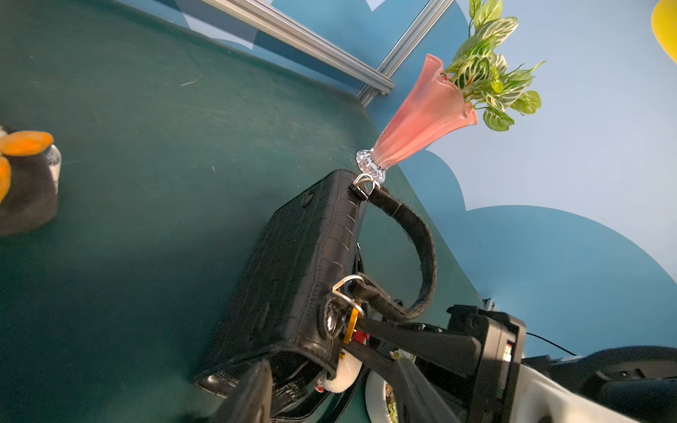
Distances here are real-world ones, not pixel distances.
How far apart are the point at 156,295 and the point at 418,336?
205 millimetres

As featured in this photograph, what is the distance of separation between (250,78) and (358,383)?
1.495ft

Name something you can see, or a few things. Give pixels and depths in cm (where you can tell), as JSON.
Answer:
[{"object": "white plush", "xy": [344, 370]}, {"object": "gold clip", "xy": [352, 324], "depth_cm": 14.4}]

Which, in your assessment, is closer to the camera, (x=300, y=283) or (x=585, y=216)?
(x=300, y=283)

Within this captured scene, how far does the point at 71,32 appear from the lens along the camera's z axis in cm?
24.5

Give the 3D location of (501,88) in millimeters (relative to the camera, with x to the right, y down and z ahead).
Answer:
(237, -179, 337)

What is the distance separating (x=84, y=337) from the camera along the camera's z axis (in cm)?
16.1

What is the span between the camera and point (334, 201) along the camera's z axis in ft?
0.65

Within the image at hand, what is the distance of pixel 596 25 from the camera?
44.8 centimetres

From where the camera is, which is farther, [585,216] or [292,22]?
[585,216]

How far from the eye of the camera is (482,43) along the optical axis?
1.174 ft

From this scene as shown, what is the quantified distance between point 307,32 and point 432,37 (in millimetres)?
352

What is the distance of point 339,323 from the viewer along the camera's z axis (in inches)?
5.57

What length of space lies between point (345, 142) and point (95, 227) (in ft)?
1.41

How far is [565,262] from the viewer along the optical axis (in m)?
0.55

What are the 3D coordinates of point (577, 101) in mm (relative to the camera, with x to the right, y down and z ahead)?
(496, -233, 484)

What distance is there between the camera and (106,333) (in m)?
0.17

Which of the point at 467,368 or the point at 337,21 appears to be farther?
the point at 337,21
